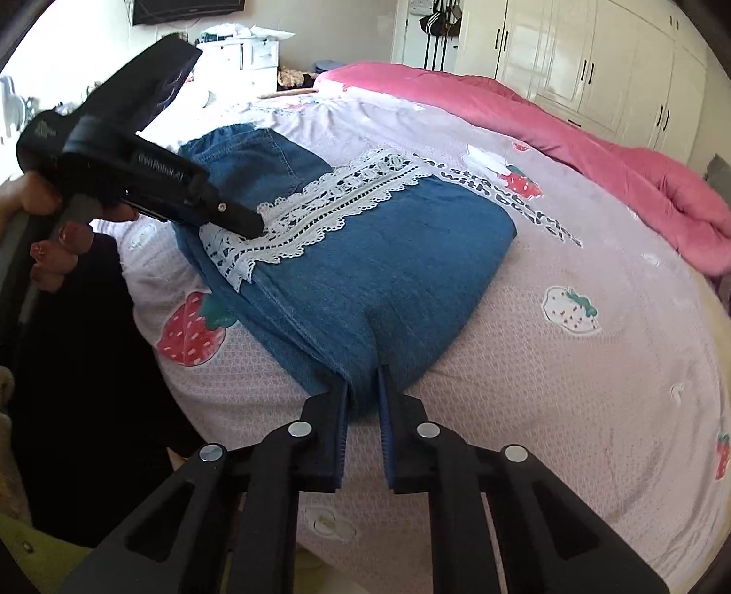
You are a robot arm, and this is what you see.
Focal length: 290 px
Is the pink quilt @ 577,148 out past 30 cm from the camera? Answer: Yep
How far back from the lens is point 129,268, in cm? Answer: 20.4 cm
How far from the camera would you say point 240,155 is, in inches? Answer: 9.8 in
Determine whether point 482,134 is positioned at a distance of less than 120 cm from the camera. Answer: Yep
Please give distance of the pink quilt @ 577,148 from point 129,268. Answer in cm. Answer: 86.0 cm
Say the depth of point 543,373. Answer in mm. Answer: 144 mm
